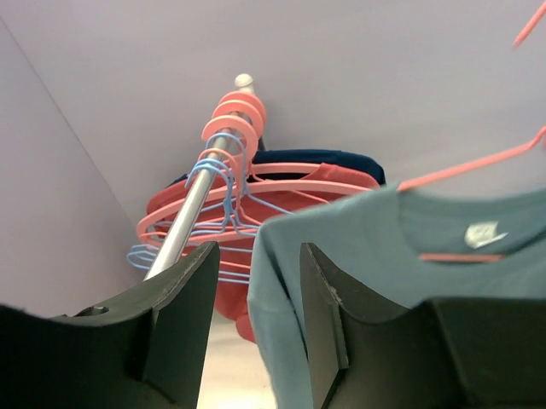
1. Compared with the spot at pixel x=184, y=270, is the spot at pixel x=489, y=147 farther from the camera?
yes
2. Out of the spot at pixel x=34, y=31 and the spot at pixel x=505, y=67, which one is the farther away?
the spot at pixel x=505, y=67
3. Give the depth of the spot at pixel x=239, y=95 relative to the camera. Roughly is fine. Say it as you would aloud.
five hundred one millimetres
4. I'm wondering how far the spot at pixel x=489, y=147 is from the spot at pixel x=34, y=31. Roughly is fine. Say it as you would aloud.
nine hundred forty millimetres
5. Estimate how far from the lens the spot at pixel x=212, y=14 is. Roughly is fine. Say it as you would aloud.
five hundred forty-one millimetres
